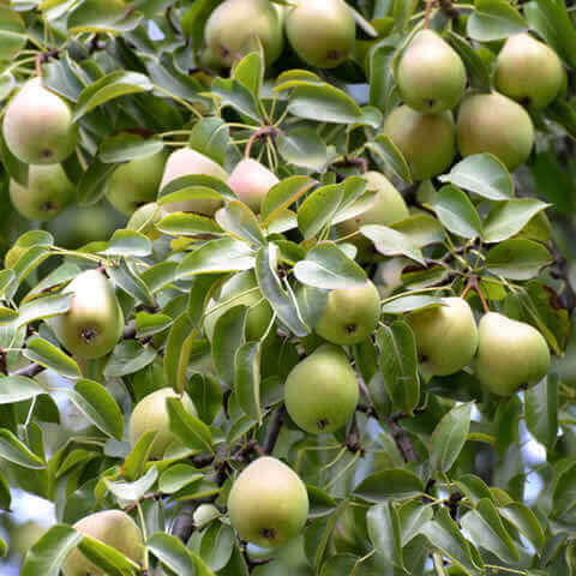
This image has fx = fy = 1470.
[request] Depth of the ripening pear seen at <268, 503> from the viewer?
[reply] 111.6 cm
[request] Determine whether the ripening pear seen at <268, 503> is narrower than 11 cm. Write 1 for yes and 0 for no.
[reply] 1
